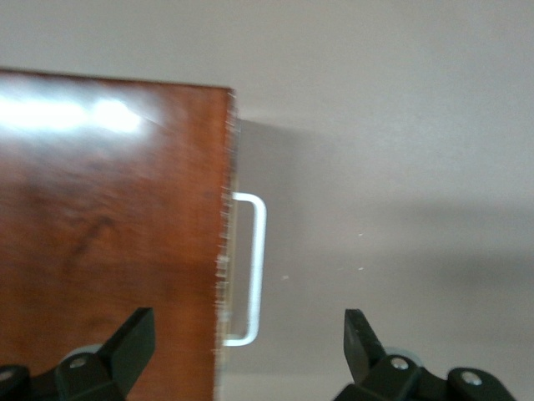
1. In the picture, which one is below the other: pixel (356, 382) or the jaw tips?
Pixel (356, 382) appears below the jaw tips in the picture.
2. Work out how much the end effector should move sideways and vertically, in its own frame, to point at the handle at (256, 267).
You'd move 1.1 centimetres to the left and 6.7 centimetres down.
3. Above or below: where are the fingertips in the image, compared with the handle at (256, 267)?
In the image, the fingertips are below the handle at (256, 267).
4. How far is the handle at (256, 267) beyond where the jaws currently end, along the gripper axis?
About 33.6 centimetres along the axis.
